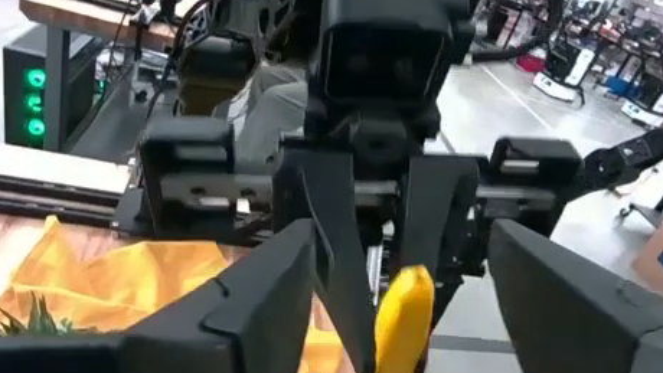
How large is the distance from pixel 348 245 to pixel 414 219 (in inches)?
1.12

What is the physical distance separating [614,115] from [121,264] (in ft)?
19.124

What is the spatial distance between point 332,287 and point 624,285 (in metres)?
0.114

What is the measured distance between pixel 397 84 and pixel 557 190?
0.090 meters

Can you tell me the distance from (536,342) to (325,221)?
108 millimetres

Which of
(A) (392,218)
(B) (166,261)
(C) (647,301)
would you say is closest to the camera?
(C) (647,301)

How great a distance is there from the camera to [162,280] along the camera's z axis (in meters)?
0.708

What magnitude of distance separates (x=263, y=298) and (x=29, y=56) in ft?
7.620

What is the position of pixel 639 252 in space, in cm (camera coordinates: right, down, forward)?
(222.6, 48.3, 321.4)

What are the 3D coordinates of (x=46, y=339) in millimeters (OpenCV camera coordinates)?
(-22, 12, 38)

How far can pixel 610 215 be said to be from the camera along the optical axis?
12.003 feet

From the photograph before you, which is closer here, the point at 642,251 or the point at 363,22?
the point at 363,22

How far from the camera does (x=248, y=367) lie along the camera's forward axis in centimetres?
6.4

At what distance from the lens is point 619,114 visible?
5.237 m

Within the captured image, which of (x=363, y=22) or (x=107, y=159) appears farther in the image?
(x=107, y=159)

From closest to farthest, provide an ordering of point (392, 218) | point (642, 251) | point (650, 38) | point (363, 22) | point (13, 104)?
point (363, 22), point (392, 218), point (13, 104), point (642, 251), point (650, 38)

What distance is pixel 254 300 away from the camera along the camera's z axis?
6.9 centimetres

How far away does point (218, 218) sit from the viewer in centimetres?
22.3

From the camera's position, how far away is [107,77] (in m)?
2.428

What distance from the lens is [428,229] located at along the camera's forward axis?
0.599 ft

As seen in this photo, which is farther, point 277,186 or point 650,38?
point 650,38

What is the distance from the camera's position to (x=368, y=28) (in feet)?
0.599

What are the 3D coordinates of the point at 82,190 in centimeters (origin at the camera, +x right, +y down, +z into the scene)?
(-41.6, 0.6, 81.7)
